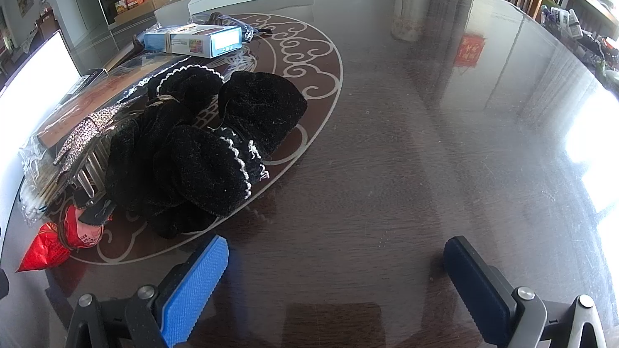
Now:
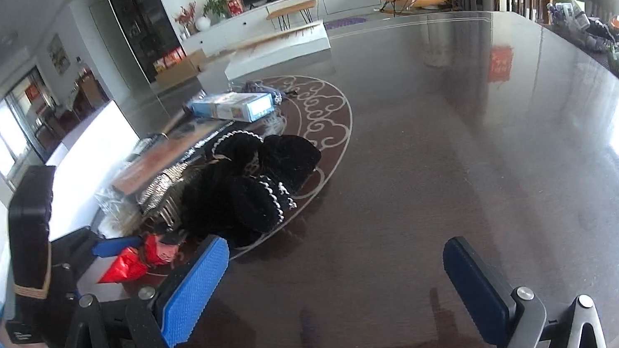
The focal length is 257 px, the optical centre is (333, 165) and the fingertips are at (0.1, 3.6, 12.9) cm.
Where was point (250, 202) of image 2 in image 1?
[204, 168]
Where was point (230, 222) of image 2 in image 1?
[172, 198]
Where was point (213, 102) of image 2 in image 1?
[168, 33]
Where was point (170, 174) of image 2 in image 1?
[96, 120]
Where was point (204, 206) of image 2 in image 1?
[137, 170]
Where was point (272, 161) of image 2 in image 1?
[242, 109]
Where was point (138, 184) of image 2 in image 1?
[62, 134]
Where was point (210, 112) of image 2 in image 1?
[163, 45]
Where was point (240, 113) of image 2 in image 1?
[200, 46]
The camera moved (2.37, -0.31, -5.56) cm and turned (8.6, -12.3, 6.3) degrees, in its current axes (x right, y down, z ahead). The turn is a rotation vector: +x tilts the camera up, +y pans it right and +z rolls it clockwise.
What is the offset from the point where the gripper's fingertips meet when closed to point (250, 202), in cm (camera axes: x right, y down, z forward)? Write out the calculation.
In image 1: (204, 168)
Lens distortion: too large to triangulate
Estimated depth ~ 15.7 cm
Right of the camera ~ -5.3 cm
Down from the camera ~ 2.4 cm
Offset = (right, down, depth) - fingertips = (-5.3, 2.4, 15.7) - (0.1, 3.6, 12.9) = (-5.4, -1.2, 2.8) cm
Between the fingers? no
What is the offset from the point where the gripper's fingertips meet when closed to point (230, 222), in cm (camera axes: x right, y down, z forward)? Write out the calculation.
In image 1: (172, 198)
Lens distortion: significant, but it mostly cancels in the depth
With the camera's turn undone = (172, 198) rotated by (-8.6, 12.3, -6.3) degrees = (243, 247)
Disparity in y = 247 - 222 = 25 px
Pixels from centre = 247 - 165 = 82 px
Depth = (focal length * move down - pixels from centre * move ahead) / disparity = (257 * (-0.31) - 82 * (-5.56)) / 25 = (-79.67 - (-455.92)) / 25 = 376.25 / 25 = 15.1 cm
Right of the camera ~ -6.6 cm
Down from the camera ~ 3.6 cm
Offset = (right, down, depth) - fingertips = (-6.6, 3.6, 15.1) - (0.1, 3.6, 12.9) = (-6.7, 0.0, 2.2) cm
Between the fingers? no
